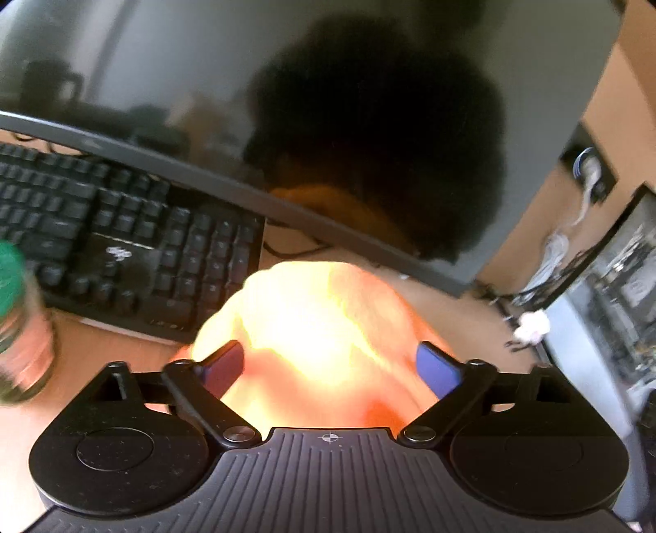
Give a pixel on a black keyboard, and its distance along the optical axis in cm. Not visible? Then just say 'null'.

(123, 246), 18.6 centimetres

Point to a monitor, then give the depth in cm. Not visible? Then just say 'null'.

(287, 103), 16.5 centimetres

What's the distance to point (160, 231) from the camera position? In cm, please. Digits only.

20.5

Depth estimate for point (352, 149), please. In cm, please. Digits only.

18.8

